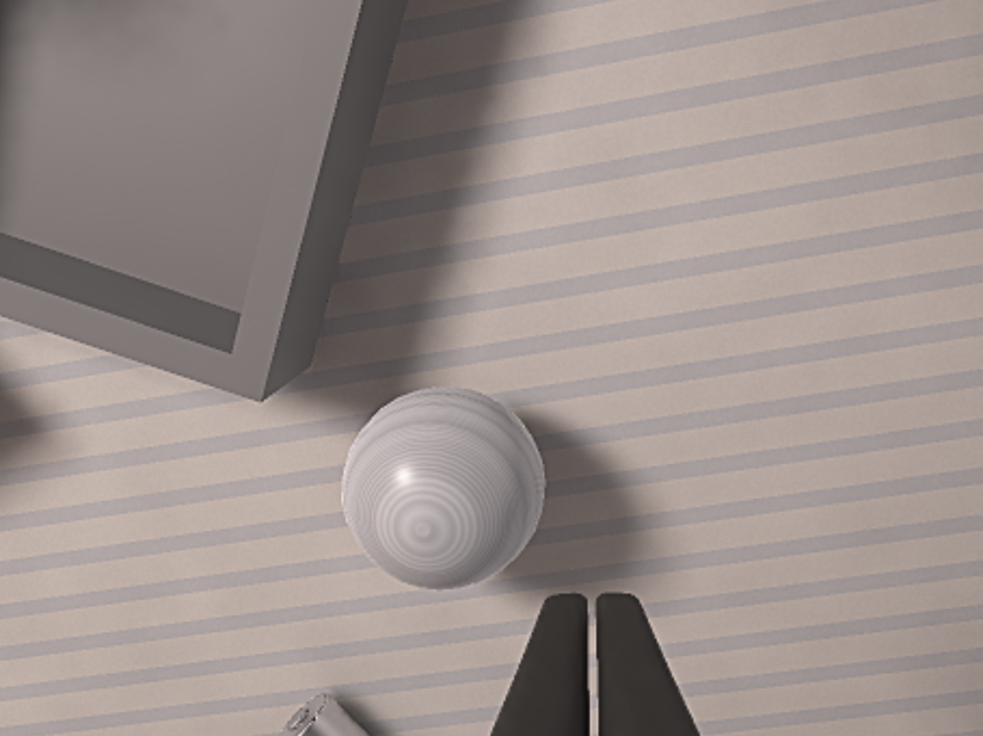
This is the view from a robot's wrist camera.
Q1. Could you tell me how far to the left or right the ball is from the fingers, in meters?
A1. I need to move sideways to line up with the ball, and the move is 0.027m to the left.

Q2. To get the tool pointing straight at the tray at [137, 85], which way do I go and by how much, in meters?
A2. For a straight-on approach to the tray, shift the end effector 0.097m to the left and 0.063m up.

Q3. How far past the fingertips, in the pointing direction, is the ball, in meters?
A3. Ignoring sideways offset, the ball is ahead of the fingertips along the approach axis by 0.056m.

Q4. Project the fingertip-to-tray vector onto the approach axis: how long is it, in meters?
A4. The along-axis distance from the fingertips to the tray works out to 0.099m.

